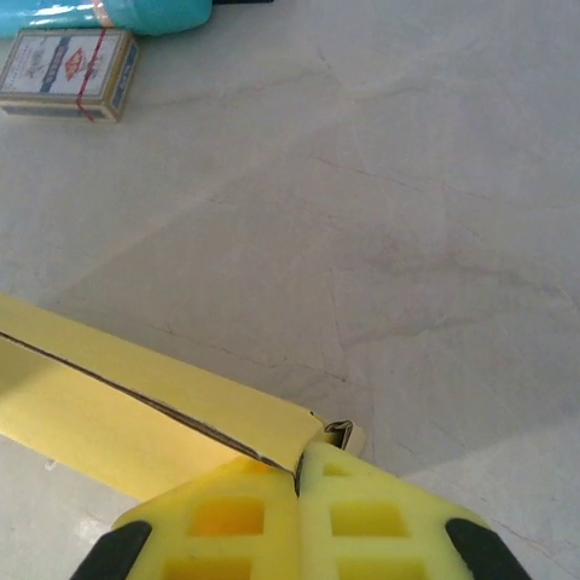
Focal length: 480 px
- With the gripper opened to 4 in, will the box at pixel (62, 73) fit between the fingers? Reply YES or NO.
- YES
